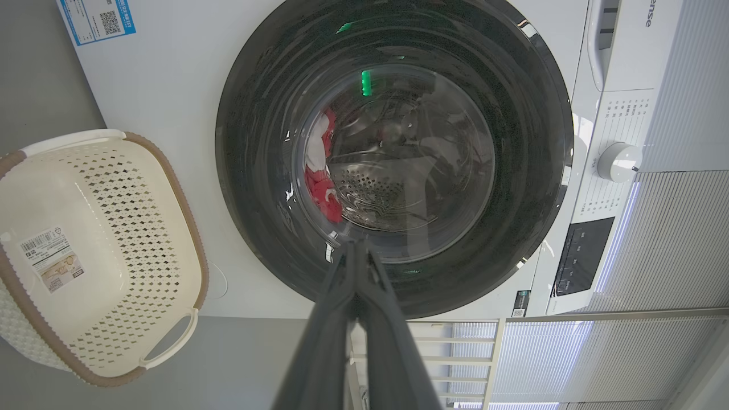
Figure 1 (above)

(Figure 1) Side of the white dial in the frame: right.
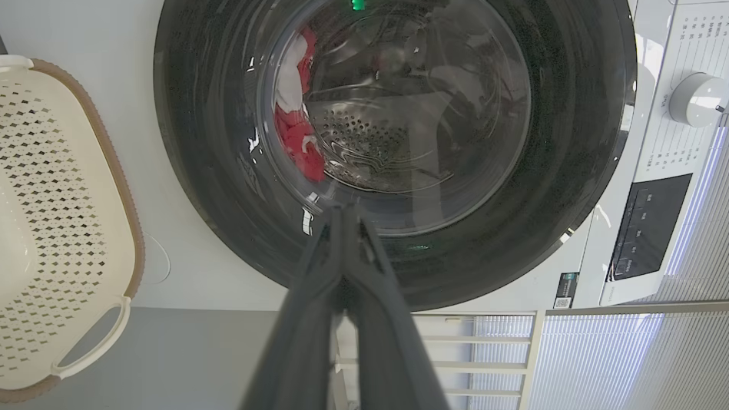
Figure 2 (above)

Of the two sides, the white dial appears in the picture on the right.
